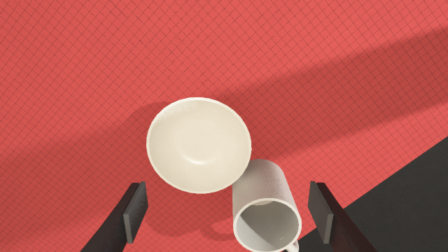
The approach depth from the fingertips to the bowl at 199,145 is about 18 cm.
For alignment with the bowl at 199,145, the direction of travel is left.
